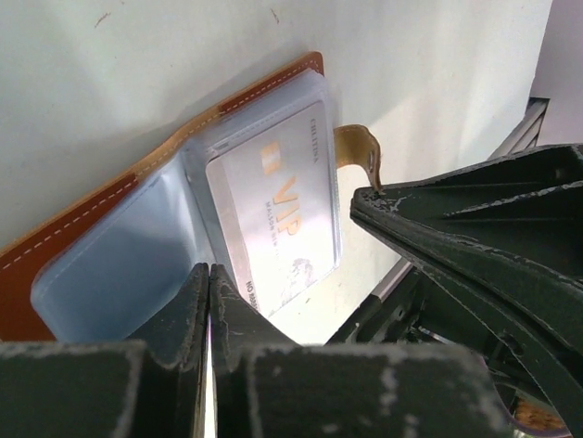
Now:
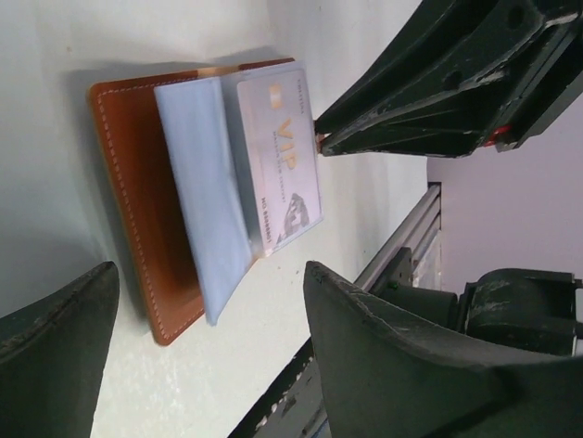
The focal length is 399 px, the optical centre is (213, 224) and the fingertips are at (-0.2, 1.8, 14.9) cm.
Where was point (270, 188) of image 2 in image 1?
[259, 268]
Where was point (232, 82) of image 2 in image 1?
[199, 161]
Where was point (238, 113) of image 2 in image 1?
[210, 200]
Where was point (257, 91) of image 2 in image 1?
[238, 164]
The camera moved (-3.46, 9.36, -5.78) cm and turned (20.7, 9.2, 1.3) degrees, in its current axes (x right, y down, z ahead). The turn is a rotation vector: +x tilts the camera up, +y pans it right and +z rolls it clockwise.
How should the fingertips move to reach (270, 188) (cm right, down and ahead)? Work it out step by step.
In image 1: (259, 268)
Lens distortion: small
Corrected for the turn = (259, 268) rotated by (-20.7, -9.2, -1.3) degrees = (198, 426)
Parallax in y = 426 - 188 = 238 px
Pixels from centre = 426 - 224 = 202 px
Depth = (focal length * move down - pixels from centre * move ahead) / parallax = (399 * 9.36 - 202 * (-5.78)) / 238 = (3734.64 - (-1167.56)) / 238 = 4902.2 / 238 = 20.6 cm
Right of the camera = (x - centre x) * depth / focal length = (270 - 213) * 20.6 / 399 = 2.9 cm
Down from the camera = (y - centre y) * depth / focal length = (188 - 224) * 20.6 / 399 = -1.9 cm
Offset = (right, down, depth) - fingertips = (2.9, -1.9, 20.6) - (-0.2, 1.8, 14.9) = (3.1, -3.7, 5.7) cm
Between the fingers? no
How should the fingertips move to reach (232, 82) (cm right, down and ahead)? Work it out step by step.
In image 1: (199, 161)
Lens distortion: small
Corrected for the turn = (199, 161) rotated by (-20.7, -9.2, -1.3) degrees = (133, 308)
Parallax in y = 308 - 82 = 226 px
Pixels from centre = 308 - 224 = 84 px
Depth = (focal length * move down - pixels from centre * move ahead) / parallax = (399 * 9.36 - 84 * (-5.78)) / 226 = (3734.64 - (-485.52)) / 226 = 4220.16 / 226 = 18.7 cm
Right of the camera = (x - centre x) * depth / focal length = (232 - 213) * 18.7 / 399 = 0.9 cm
Down from the camera = (y - centre y) * depth / focal length = (82 - 224) * 18.7 / 399 = -6.7 cm
Offset = (right, down, depth) - fingertips = (0.9, -6.7, 18.7) - (-0.2, 1.8, 14.9) = (1.1, -8.5, 3.8) cm
Between the fingers? no
